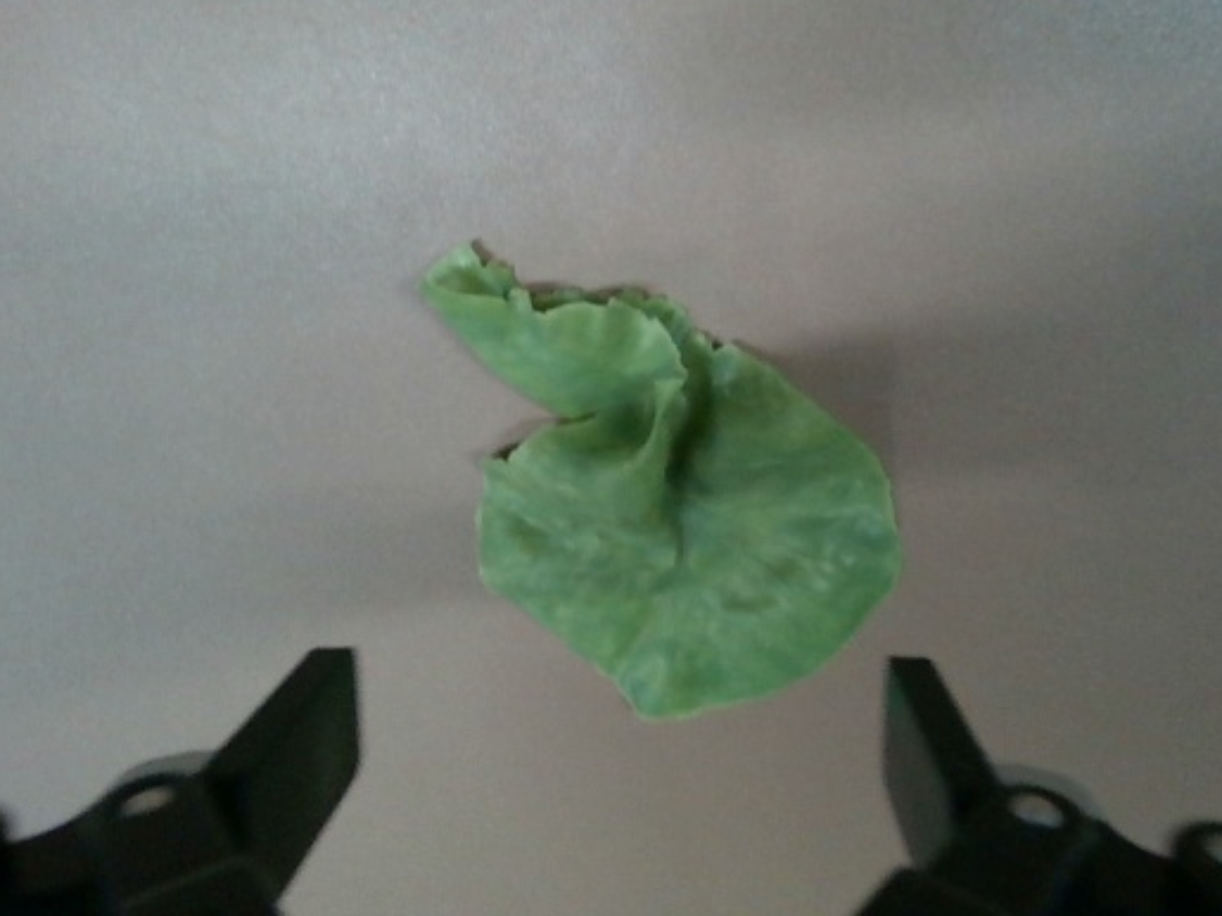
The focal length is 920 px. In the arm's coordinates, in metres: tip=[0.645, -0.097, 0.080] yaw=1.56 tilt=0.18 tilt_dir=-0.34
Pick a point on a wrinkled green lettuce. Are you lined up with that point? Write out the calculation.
Wrinkled green lettuce: pixel (698, 525)
Where the gripper would land: (658, 523)
Gap right in the picture ≈ 0.010 m
Gap up in the picture ≈ -0.003 m
Picture right, in the arm's axes = (cos(yaw), sin(yaw)) = (cos(1.56), sin(1.56)) = (0.011, 1.000)
Picture up, in the arm's axes = (-sin(yaw), cos(yaw)) = (-1.000, 0.011)
Move = gap right · picture right + gap up · picture up = 0.010 · (0.011, 1.000) + (-0.003) · (-1.000, 0.011) = (0.003, 0.010) m
Target = tip + move = (0.645, -0.097) + (0.003, 0.010) = (0.648, -0.087) m
Distance to move = √(0.003² + 0.010²) = 0.010 m
Lined up (within 0.02 m)? 0.010 < 0.02, so yes
